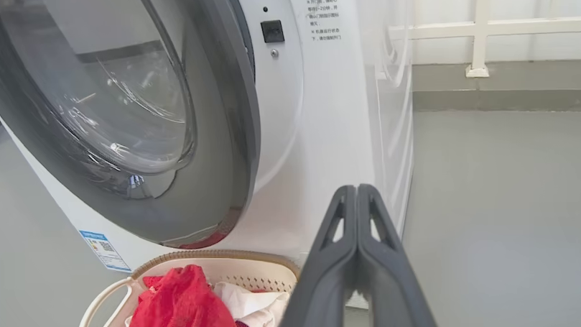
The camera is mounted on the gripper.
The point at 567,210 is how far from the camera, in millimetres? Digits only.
615
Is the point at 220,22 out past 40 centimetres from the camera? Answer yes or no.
No
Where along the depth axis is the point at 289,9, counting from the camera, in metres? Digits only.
0.330
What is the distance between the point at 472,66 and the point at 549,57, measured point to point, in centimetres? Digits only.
26.9
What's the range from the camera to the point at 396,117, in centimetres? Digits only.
51.1
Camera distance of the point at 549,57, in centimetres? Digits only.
97.3
